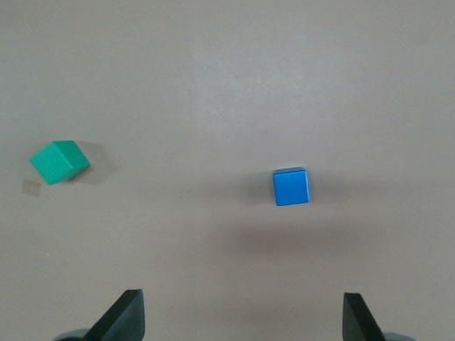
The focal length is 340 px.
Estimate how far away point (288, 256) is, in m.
0.571
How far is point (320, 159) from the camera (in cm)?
54.6
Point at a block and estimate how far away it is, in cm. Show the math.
Position in the image: (60, 160)
Opposite edges: (41, 175), (78, 148)
Span in the image = √((78 - 41)² + (175 - 148)²) = 46 px
True span ≈ 6.7 cm
Depth = focal length × true span / span in the image = 340 × 6.7 / 46 = 49.5 cm
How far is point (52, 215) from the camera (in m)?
0.568
